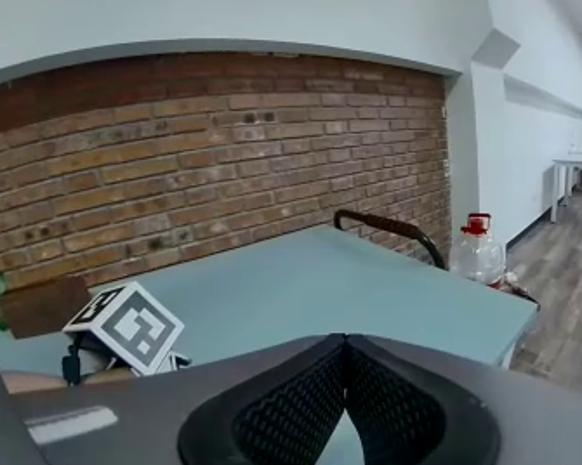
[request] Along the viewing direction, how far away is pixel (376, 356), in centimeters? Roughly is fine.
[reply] 9 centimeters.
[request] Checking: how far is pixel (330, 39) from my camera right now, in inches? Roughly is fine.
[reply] 30 inches.
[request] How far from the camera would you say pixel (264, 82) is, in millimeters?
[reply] 841 millimeters.
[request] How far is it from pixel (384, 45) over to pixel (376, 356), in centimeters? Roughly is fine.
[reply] 112 centimeters.
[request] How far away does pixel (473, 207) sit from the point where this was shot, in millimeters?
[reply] 1245 millimeters.
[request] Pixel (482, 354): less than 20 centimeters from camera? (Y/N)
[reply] N.
